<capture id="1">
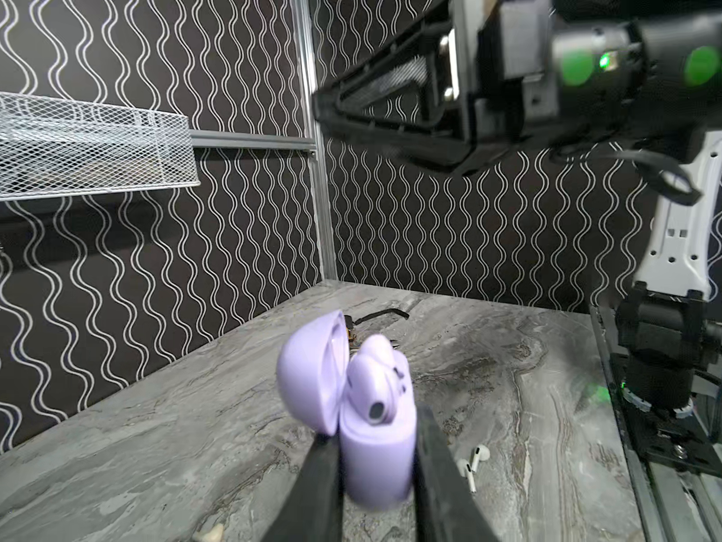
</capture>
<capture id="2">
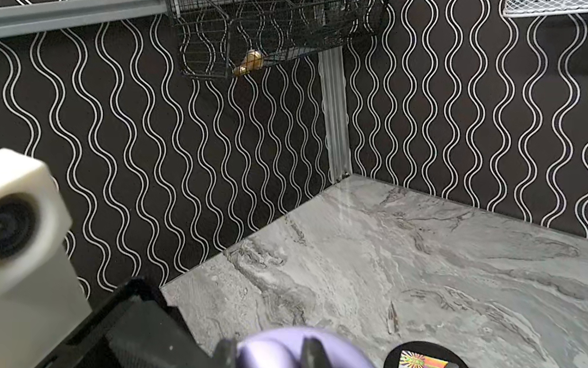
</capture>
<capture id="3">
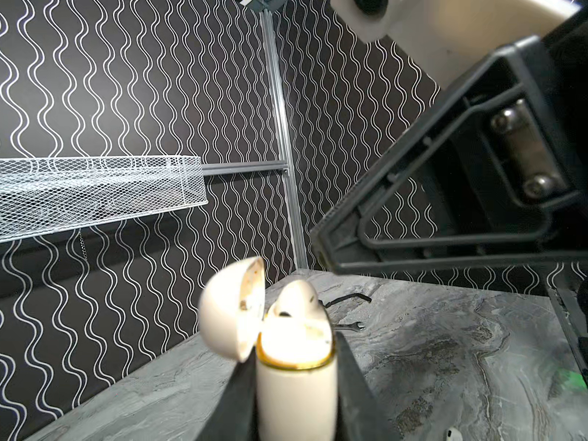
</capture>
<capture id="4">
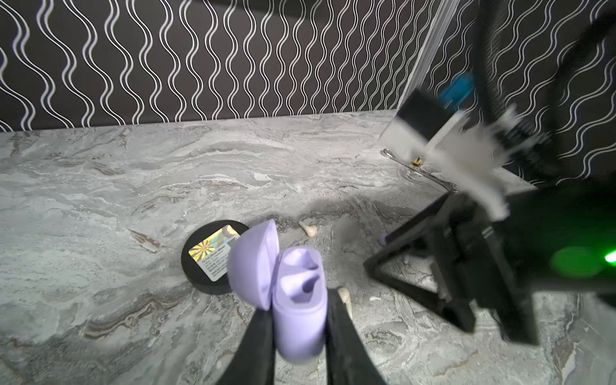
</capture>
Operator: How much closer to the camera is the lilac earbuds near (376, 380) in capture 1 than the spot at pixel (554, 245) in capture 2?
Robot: 51.1 centimeters
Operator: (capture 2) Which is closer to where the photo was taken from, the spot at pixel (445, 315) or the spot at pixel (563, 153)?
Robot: the spot at pixel (445, 315)
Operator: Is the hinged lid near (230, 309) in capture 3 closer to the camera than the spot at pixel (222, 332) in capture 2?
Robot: yes
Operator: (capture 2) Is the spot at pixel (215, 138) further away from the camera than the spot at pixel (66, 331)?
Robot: yes
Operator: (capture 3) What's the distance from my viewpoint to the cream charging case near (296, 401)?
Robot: ~5.9 centimeters
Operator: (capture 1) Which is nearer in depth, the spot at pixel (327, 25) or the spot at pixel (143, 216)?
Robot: the spot at pixel (143, 216)
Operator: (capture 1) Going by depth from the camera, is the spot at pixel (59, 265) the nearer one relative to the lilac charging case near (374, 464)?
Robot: no
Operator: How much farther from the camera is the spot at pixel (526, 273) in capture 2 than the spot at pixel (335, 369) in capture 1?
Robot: 45.8 centimeters
